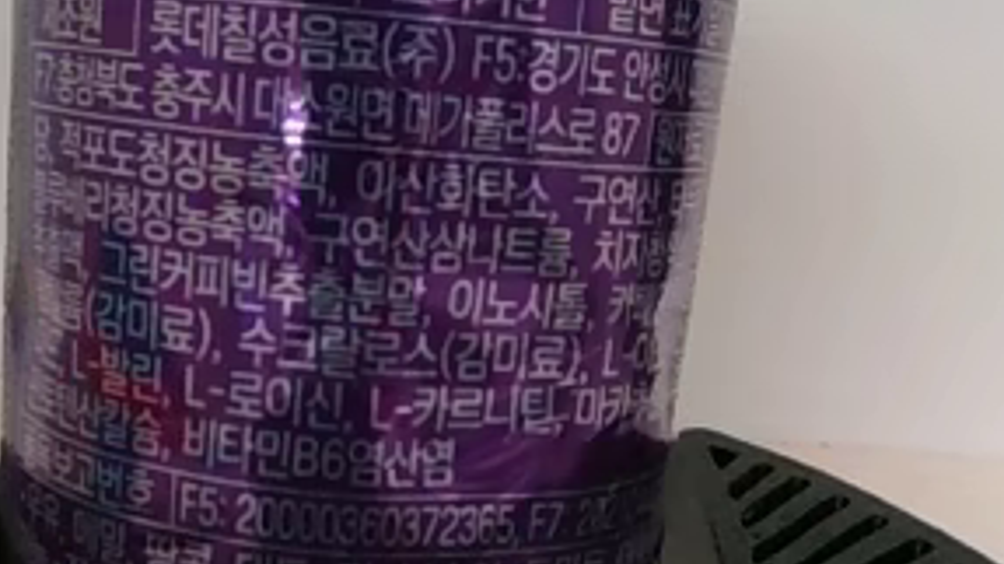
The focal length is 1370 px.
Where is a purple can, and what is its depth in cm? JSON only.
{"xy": [348, 246], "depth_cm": 8.8}
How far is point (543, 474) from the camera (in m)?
0.10
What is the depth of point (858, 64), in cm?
21.3
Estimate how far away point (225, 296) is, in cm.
8.9
